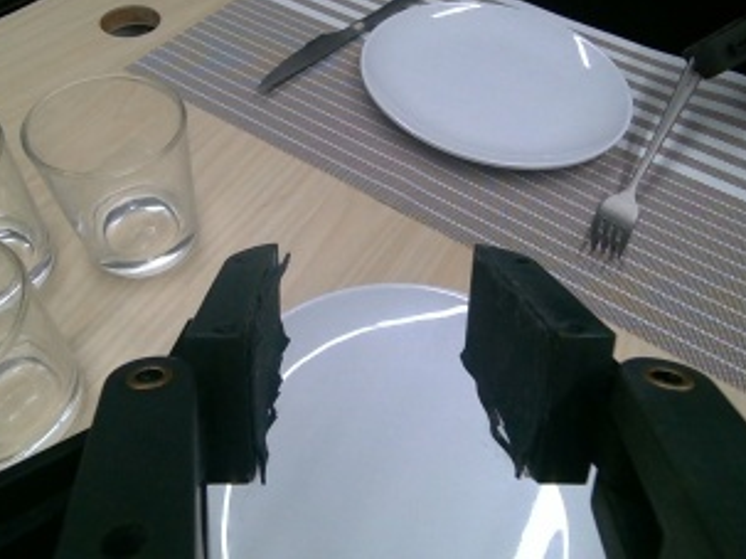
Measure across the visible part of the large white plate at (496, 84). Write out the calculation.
Physical size ≈ 19.8 cm
Edge pixels: (363, 68), (631, 102)
Size in the image = √((631 − 363)² + (102 − 68)²) = 270 px
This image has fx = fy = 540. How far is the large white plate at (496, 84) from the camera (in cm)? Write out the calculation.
Depth = focal length × physical size ÷ size in the image = 540 × 19.8 ÷ 270 = 39.6 cm
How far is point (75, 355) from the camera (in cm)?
24.6
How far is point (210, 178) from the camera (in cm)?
34.5
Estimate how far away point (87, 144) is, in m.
0.29
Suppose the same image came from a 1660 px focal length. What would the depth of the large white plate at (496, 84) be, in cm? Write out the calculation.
Depth = focal length × physical size ÷ size in the image = 1660 × 19.8 ÷ 270 = 121.7 cm
